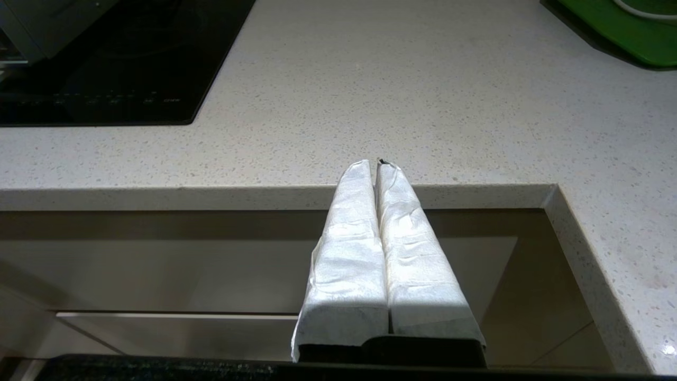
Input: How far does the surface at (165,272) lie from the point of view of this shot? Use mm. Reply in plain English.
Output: It's 448 mm away.
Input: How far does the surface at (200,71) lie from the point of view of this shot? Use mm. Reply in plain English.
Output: I'd estimate 457 mm.
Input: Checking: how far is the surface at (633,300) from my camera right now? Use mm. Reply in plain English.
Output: The camera is 244 mm from the surface at (633,300).
